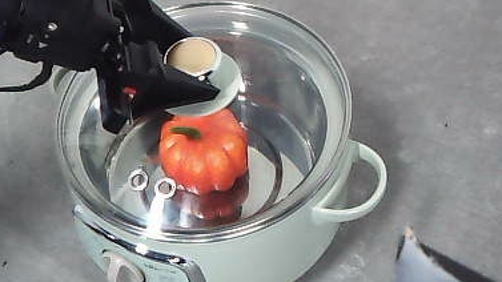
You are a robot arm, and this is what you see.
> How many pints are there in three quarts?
Six pints
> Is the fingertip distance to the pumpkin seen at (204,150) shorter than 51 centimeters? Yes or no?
yes
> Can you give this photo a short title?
Robot Gripper Over a Cooking Pot
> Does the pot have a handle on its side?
Yes, it does.
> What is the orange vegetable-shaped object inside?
A pale green electric pot
